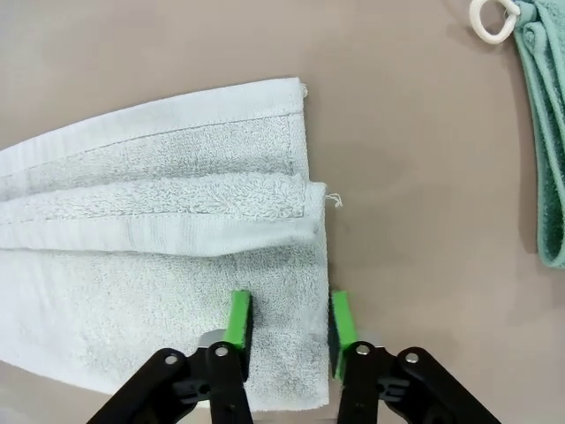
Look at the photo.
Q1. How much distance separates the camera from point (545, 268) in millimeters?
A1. Point (545, 268) sits about 144 millimeters away.

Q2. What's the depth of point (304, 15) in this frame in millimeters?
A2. Maybe 128 millimeters.

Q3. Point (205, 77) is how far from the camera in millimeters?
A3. I'd say 139 millimeters.

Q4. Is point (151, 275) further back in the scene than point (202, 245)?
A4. yes

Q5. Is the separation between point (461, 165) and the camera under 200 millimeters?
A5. yes

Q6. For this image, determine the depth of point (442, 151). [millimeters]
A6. 137 millimeters, roughly.

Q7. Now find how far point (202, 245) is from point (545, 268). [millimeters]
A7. I'd say 192 millimeters.

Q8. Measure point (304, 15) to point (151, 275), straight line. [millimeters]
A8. Somewhere around 150 millimeters.

